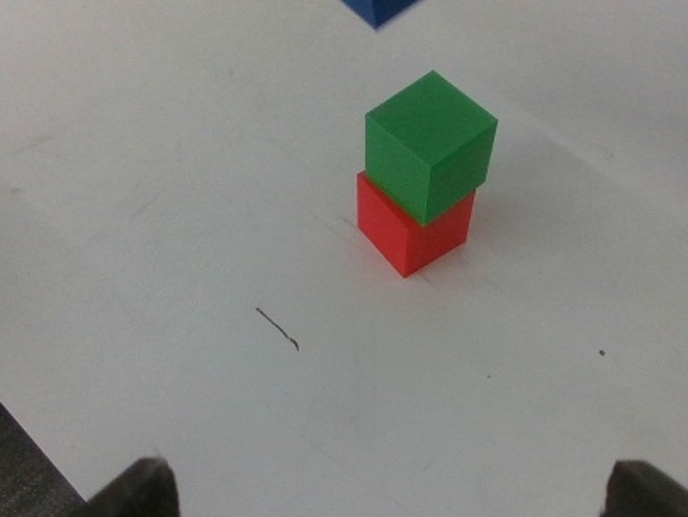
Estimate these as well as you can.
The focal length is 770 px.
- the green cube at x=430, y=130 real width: 0.068m
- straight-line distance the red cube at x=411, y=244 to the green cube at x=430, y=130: 0.073m
